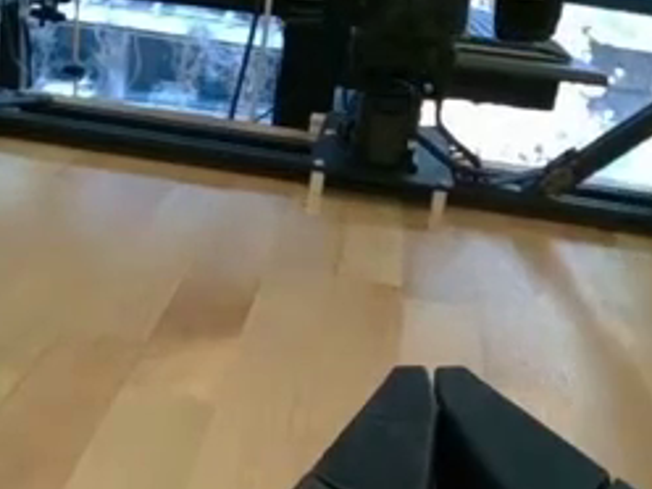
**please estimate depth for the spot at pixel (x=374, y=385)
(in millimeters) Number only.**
452

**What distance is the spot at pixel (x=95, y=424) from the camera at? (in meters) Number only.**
0.386

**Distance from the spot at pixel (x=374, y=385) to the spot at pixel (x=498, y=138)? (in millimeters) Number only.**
477

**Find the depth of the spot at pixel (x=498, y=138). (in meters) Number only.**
0.867

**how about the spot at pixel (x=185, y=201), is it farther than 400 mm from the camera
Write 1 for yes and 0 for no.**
1

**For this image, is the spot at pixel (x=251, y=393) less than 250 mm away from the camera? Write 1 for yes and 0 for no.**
0

